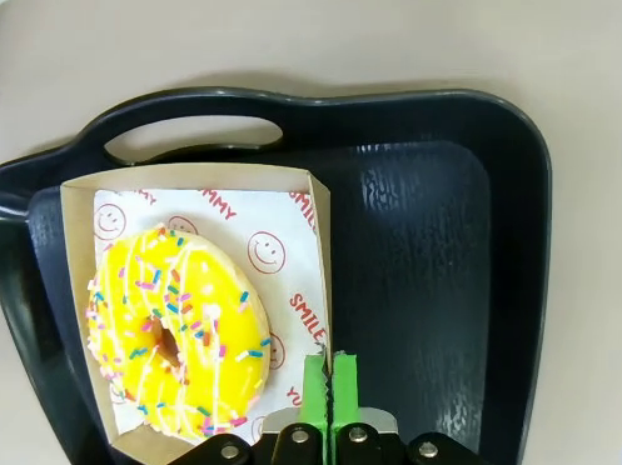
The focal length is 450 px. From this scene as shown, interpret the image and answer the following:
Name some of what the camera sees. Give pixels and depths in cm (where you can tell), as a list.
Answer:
- yellow donut (177, 343)
- box (203, 183): 17.8 cm

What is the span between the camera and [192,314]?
16.8cm

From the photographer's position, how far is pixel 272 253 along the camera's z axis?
0.572 ft

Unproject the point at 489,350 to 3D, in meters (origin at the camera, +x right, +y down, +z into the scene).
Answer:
(0.085, 0.055, 0.198)

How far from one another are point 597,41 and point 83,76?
0.794ft

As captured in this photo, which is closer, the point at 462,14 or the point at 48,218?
the point at 462,14

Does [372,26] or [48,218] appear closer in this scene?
[372,26]

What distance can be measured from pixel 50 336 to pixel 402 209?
22.3 cm

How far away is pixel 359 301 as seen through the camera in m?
0.204

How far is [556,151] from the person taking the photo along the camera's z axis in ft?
0.560

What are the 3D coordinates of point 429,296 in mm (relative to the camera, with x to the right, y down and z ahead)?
(53, 29, 197)

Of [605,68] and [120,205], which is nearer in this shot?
[605,68]

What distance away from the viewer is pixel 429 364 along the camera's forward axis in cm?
20.6

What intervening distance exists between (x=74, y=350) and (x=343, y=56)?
0.230 metres

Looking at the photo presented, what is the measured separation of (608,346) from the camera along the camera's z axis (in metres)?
0.189

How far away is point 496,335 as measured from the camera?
191mm

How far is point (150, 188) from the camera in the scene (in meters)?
0.189

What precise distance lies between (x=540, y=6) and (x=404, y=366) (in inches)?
6.91
